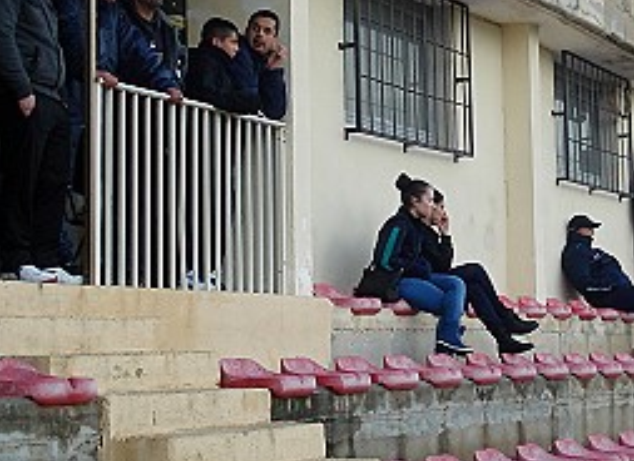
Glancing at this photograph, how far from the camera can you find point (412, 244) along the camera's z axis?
29.1 ft

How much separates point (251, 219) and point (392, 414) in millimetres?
1807

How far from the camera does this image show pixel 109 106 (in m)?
6.96

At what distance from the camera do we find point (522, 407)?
764 cm

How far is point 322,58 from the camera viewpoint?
9243 millimetres

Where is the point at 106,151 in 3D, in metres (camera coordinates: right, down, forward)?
(-0.96, -0.36, 7.01)

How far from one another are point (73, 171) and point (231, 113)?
118 cm

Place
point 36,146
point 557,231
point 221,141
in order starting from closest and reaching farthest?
1. point 36,146
2. point 221,141
3. point 557,231

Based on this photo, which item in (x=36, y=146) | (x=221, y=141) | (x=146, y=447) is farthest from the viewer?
(x=221, y=141)

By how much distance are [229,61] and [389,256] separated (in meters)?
1.66

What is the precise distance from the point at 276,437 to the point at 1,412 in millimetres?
1328

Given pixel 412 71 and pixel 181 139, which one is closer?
pixel 181 139

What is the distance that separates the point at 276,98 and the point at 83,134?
140 cm

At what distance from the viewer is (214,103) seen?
7.69 m

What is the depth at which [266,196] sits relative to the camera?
8.10m

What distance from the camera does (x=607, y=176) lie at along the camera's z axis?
1355cm

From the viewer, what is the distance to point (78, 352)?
5.69 metres

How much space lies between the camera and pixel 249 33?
8.19 m

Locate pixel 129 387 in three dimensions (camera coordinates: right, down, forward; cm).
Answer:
(-67, 56, 547)

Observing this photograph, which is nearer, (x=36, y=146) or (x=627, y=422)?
(x=36, y=146)

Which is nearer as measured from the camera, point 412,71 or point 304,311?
point 304,311

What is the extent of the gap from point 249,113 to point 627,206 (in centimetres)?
695

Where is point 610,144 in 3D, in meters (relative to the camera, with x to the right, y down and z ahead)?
(2.67, -0.79, 13.63)
